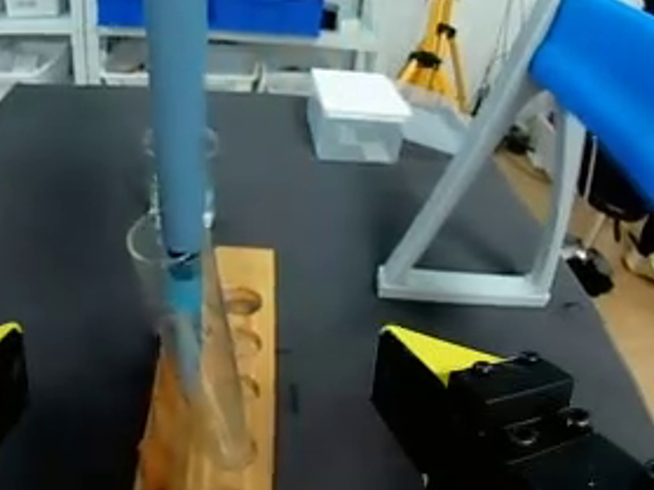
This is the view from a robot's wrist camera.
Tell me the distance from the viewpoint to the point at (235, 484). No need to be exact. 186 mm
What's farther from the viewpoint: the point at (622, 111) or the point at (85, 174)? the point at (85, 174)
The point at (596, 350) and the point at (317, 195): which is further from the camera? the point at (317, 195)
